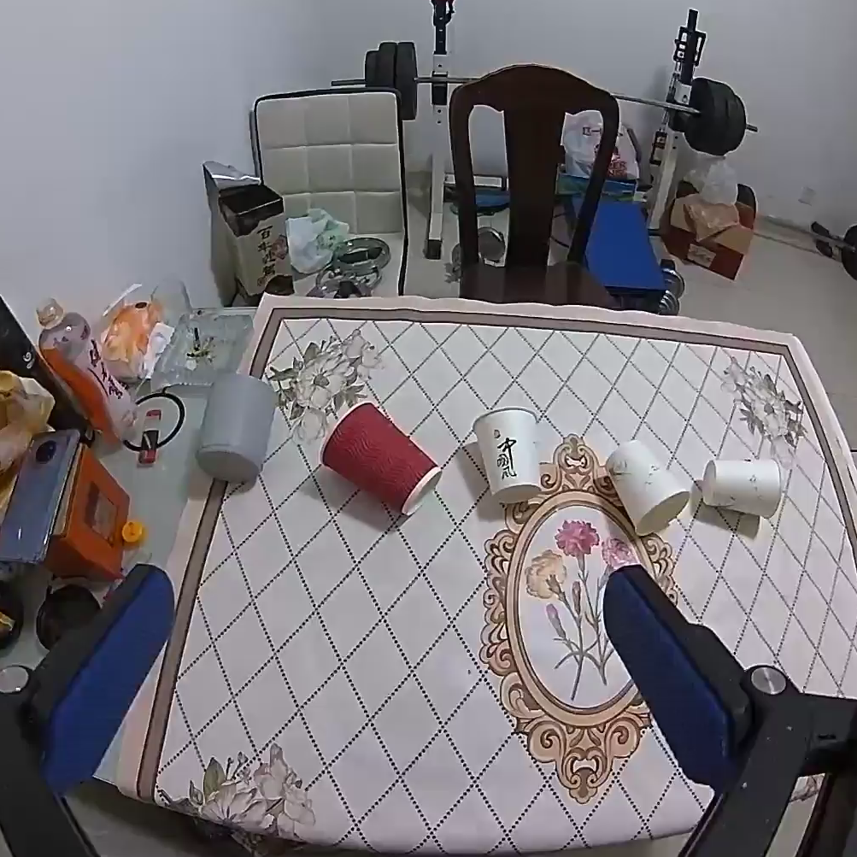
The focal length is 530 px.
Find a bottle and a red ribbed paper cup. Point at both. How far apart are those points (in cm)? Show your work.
Bottle: at (70, 349), depth ≈ 51.5 cm
Red ribbed paper cup: at (364, 446), depth ≈ 53.2 cm
Gap across the image ≈ 35.1 cm
Depth gap = 53.2 − 51.5 = 1.7 cm
Total distance = √(gap across the image² + depth gap²) = √(35.1² + 1.7²) = 35.1 cm
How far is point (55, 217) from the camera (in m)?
0.611
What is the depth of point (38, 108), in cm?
51.7
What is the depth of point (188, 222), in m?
1.020
